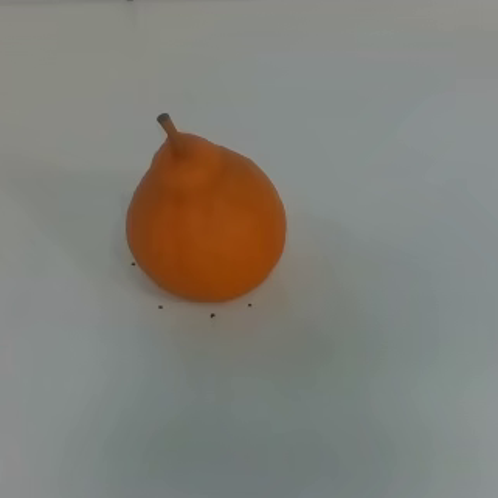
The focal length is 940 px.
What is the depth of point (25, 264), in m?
0.497
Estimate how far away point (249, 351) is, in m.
0.457
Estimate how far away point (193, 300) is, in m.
0.478
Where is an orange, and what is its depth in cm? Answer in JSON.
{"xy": [207, 219], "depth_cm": 44.9}
